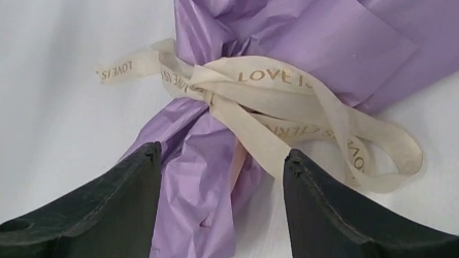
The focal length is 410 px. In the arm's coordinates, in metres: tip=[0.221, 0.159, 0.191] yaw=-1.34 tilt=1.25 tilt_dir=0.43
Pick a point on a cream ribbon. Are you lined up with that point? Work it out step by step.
Cream ribbon: at (274, 107)
Where the gripper would land, going straight down: (344, 199)
Offset right in the picture ≈ -0.021 m
Offset up in the picture ≈ 0.052 m
Picture right, in the arm's axes = (cos(yaw), sin(yaw)) = (cos(-1.34), sin(-1.34)) = (0.229, -0.973)
Picture up, in the arm's axes = (-sin(yaw), cos(yaw)) = (0.973, 0.229)
Move = offset right · picture right + offset up · picture up = -0.021 · (0.229, -0.973) + 0.052 · (0.973, 0.229) = (0.046, 0.032) m
Target = tip + move = (0.221, 0.159) + (0.046, 0.032) = (0.267, 0.191) m
Length of the move = √(0.046² + 0.032²) = 0.056 m
Lined up (within 0.02 m)? 0.056 ≥ 0.02, so no
